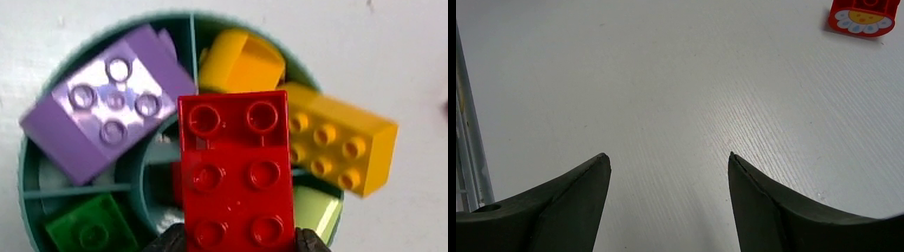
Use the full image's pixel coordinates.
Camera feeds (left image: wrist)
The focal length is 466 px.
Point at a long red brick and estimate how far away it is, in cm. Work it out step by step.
Position in the image: (238, 198)
Opposite edges: (183, 205), (292, 199)
Span in pixels = √((292 - 183)² + (205 - 199)²) = 109 px
Physical span ≈ 3.2 cm
Distance from the camera = focal length × physical span / span in pixels = 466 × 3.2 / 109 = 13.7 cm
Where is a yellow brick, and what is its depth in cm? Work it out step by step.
Position in the image: (340, 142)
Opposite edges: (317, 176), (345, 103)
Span in pixels = √((345 - 317)² + (176 - 103)²) = 78 px
Physical span ≈ 3.5 cm
Distance from the camera = focal length × physical span / span in pixels = 466 × 3.5 / 78 = 20.9 cm
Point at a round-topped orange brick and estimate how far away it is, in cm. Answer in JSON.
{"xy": [240, 59], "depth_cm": 21.9}
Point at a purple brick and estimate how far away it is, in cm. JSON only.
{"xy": [110, 103], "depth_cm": 16.6}
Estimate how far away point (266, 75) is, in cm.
22.3
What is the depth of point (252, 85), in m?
0.219
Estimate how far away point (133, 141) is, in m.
0.170
